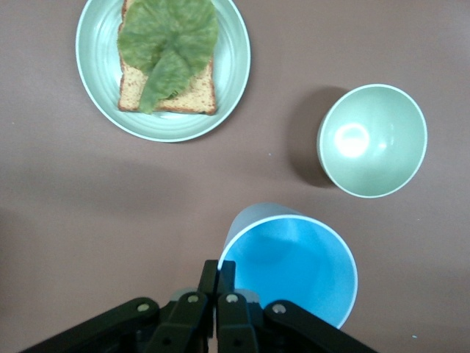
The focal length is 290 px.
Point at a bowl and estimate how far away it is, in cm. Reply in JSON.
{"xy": [371, 139], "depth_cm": 38.0}
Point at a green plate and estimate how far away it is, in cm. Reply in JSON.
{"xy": [233, 66], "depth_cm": 35.1}
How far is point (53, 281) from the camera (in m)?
0.383
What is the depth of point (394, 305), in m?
0.438
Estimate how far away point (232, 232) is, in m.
0.162
